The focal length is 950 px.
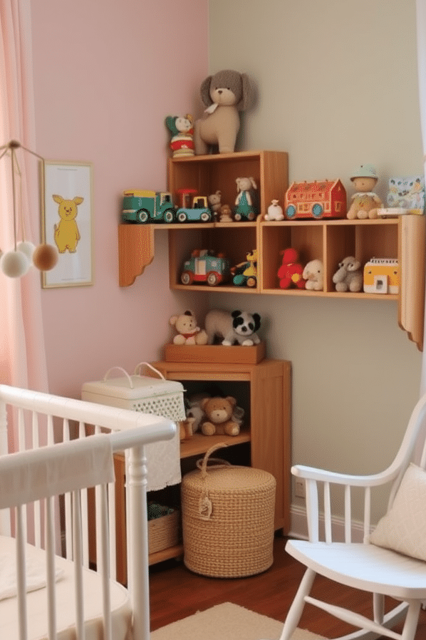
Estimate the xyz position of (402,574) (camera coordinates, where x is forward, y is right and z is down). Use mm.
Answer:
(2690, 537, 718)

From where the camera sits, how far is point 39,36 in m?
3.57

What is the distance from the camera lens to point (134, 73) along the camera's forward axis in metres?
3.94

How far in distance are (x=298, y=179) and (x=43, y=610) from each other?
2.35 m

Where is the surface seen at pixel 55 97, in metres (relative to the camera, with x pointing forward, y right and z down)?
(3.65, -0.60, -0.85)

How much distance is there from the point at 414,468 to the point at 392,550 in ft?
0.95

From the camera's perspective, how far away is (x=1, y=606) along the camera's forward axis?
6.96ft

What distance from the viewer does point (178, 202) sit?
162 inches

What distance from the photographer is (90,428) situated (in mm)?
3660

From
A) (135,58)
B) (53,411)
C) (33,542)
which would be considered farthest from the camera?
(135,58)

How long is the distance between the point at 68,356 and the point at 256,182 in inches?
43.0

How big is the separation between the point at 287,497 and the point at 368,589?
1.50m

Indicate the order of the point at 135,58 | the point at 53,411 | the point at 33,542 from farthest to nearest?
the point at 135,58, the point at 33,542, the point at 53,411

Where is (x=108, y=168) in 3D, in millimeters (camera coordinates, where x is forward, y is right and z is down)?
(3861, -422, -611)

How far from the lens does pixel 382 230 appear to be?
3673 millimetres

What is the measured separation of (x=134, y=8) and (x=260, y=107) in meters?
0.66

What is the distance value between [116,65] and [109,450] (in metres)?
2.27

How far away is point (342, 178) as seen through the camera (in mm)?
3805

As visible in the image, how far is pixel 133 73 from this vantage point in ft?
12.9

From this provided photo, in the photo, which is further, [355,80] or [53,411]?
[355,80]

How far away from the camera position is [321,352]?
3.95m

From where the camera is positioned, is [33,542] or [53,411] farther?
[33,542]
